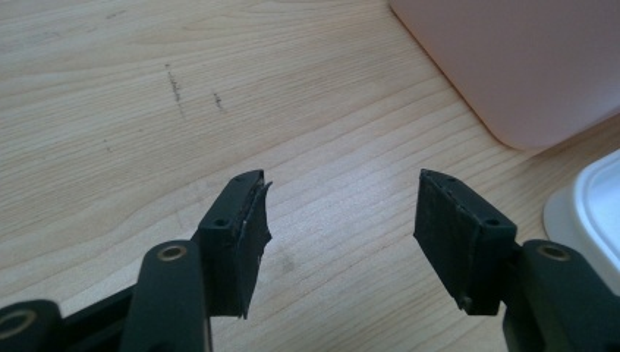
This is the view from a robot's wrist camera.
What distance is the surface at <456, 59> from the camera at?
around 7.2 inches
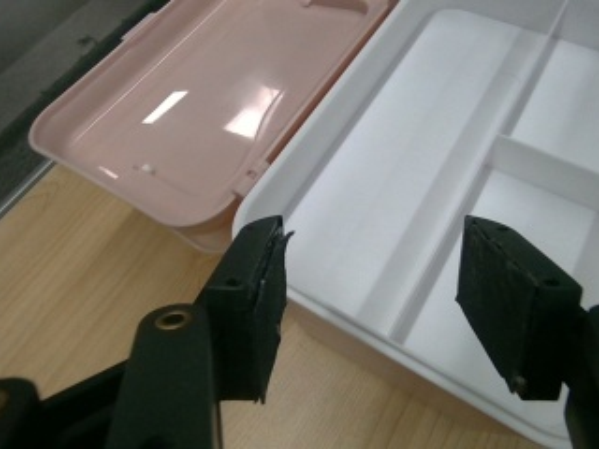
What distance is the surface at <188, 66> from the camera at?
around 11.3 inches
